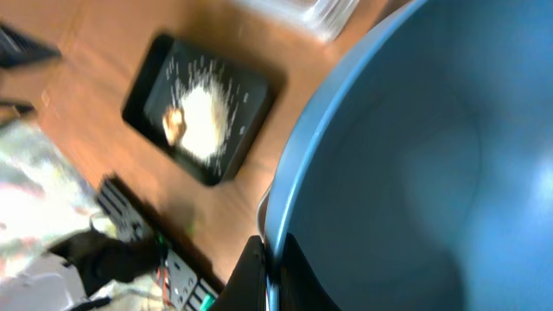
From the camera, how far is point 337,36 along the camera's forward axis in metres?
0.391

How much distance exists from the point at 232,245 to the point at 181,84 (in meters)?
0.298

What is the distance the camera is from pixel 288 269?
70mm

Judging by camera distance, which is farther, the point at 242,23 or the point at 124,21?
the point at 124,21

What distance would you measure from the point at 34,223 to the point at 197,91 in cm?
80.4

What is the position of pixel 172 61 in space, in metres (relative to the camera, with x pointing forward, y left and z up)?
(0.523, 0.190, 0.173)

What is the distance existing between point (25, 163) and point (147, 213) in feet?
1.898

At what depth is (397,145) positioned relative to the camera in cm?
13.1

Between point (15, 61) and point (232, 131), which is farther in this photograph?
point (232, 131)

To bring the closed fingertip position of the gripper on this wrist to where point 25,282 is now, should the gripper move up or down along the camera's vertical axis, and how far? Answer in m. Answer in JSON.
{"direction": "down", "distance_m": 0.109}

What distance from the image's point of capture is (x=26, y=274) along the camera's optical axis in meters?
0.324

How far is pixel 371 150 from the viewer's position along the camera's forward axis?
12.6 cm

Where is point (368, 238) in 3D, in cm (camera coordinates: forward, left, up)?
(13.6, -4.6, -4.1)

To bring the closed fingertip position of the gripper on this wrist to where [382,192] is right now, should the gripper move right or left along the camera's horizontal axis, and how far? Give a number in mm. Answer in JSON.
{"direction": "right", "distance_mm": 53}

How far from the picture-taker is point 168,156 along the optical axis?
479 mm

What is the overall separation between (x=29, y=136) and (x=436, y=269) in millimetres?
1027

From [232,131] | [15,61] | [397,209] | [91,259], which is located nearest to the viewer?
[397,209]

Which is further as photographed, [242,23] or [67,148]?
[67,148]

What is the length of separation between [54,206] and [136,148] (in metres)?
0.579

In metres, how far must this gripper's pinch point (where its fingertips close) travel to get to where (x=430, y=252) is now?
0.103

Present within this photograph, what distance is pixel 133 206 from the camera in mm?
524

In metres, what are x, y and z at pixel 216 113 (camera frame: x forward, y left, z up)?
(0.469, 0.096, 0.068)

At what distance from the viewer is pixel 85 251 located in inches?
14.15

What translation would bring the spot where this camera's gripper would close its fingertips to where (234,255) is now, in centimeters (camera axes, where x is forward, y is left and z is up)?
(34.1, 6.1, -12.3)

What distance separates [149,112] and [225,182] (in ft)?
0.747

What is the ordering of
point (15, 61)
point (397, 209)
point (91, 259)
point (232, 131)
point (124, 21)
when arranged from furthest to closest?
point (124, 21) > point (232, 131) > point (91, 259) > point (15, 61) > point (397, 209)

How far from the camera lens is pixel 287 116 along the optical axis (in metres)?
0.416
